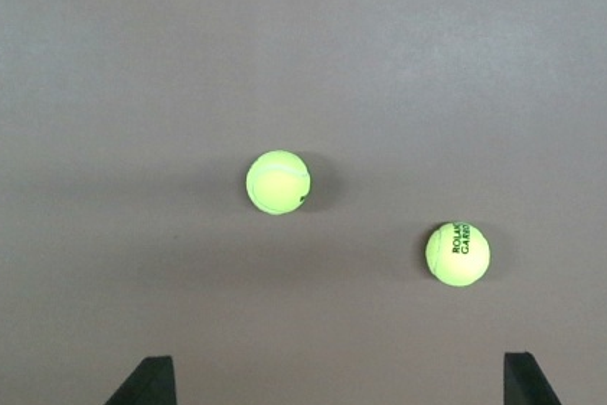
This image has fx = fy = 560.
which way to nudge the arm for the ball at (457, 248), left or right Right
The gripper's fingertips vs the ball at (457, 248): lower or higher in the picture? Lower
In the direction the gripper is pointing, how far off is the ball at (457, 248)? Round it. 41 centimetres
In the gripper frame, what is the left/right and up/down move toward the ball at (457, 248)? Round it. 10 centimetres to the right / 8 centimetres down
